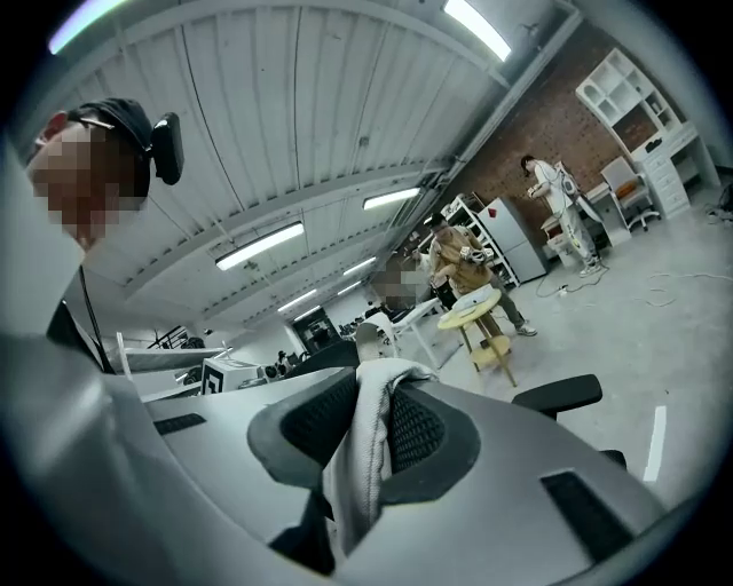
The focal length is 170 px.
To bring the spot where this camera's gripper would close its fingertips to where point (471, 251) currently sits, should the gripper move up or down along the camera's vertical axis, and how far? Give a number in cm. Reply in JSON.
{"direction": "up", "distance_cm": 36.7}

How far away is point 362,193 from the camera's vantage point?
9.374 feet

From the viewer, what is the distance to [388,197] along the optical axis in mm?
2660

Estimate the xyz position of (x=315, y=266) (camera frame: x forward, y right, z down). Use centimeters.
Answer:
(423.3, -132.5, -51.3)

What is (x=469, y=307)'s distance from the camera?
1309 mm

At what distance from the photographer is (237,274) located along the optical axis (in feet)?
8.892

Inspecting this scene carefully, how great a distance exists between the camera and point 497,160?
91.41 inches

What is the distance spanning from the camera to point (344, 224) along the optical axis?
350.8cm

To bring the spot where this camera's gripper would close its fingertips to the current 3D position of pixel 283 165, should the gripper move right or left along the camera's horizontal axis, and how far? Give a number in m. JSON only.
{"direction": "left", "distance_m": 0.919}

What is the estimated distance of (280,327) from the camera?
484.9cm

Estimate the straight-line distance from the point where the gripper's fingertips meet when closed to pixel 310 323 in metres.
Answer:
5.074

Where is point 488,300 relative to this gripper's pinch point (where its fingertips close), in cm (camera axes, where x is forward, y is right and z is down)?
(107.9, 94.6, 5.7)

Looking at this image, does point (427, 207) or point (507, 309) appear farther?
point (427, 207)

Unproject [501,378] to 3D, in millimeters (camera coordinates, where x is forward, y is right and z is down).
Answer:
(1262, 1240, 859)

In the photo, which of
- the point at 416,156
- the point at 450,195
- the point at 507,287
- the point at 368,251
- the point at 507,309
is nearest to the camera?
the point at 507,309

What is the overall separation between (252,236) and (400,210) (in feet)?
10.923

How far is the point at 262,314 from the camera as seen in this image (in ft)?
15.479

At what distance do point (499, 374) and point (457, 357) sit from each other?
779 mm

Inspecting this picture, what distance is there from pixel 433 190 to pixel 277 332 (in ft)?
18.667

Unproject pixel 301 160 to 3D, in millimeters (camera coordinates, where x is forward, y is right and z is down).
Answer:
(1632, -750, -1424)

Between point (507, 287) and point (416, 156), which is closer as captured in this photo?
point (416, 156)

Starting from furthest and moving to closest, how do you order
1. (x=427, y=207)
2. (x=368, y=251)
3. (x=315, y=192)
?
1. (x=368, y=251)
2. (x=427, y=207)
3. (x=315, y=192)

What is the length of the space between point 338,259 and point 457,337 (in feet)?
11.154

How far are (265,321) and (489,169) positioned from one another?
680.2 cm

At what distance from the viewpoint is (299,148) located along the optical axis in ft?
4.811

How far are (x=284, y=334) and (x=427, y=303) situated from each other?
4.331 m

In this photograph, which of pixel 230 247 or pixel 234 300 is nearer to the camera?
pixel 230 247
